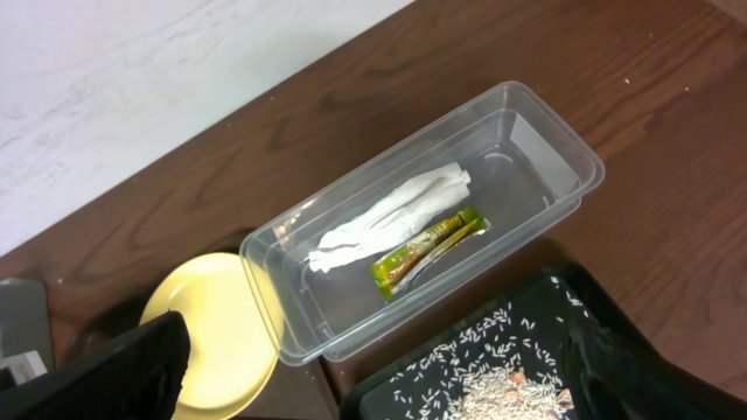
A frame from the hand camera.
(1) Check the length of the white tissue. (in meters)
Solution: approx. 0.200 m
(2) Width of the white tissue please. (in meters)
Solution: approx. 0.054 m
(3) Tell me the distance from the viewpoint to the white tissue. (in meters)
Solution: approx. 0.419 m
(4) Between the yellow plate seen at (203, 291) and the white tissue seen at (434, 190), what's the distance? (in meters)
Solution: approx. 0.307 m
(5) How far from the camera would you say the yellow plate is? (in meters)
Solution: approx. 0.467 m
